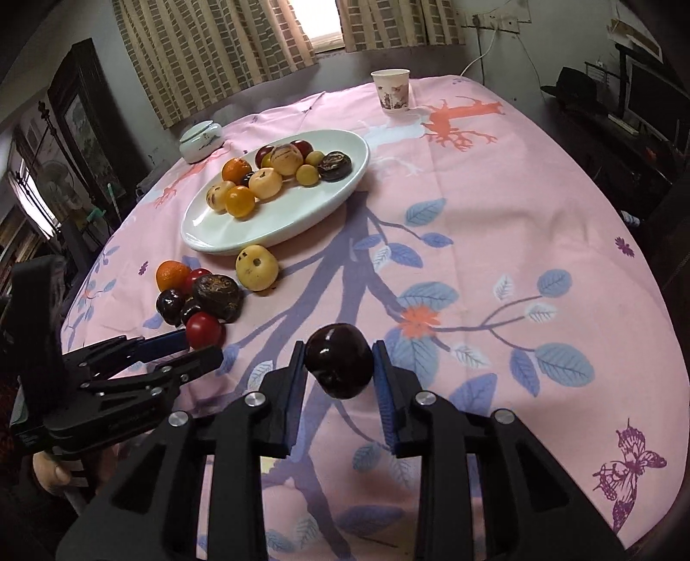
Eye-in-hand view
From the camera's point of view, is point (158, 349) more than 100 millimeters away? yes
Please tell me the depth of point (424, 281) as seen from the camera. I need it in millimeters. approximately 189 millimeters
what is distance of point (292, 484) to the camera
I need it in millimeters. approximately 120 millimeters
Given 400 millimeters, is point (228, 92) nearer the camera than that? no
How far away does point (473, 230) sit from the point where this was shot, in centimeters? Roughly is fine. approximately 20 centimeters
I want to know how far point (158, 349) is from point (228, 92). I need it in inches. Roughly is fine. approximately 48 inches
